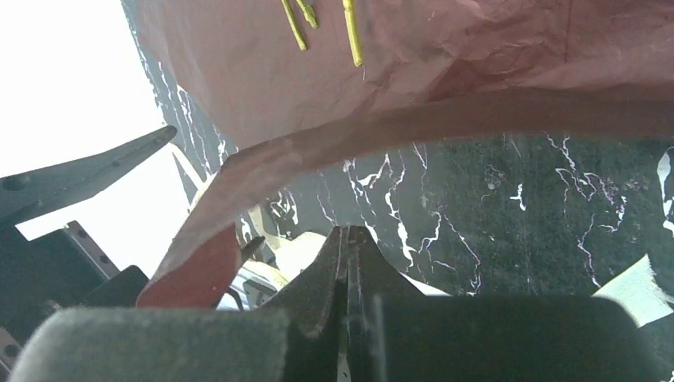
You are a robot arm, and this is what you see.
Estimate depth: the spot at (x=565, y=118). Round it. 7 inches
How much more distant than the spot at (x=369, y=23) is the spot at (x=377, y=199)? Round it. 2 inches
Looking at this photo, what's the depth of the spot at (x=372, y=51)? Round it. 10 inches
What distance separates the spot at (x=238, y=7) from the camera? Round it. 14 inches
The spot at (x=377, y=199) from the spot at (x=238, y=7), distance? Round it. 8 inches
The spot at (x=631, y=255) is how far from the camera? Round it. 8 inches
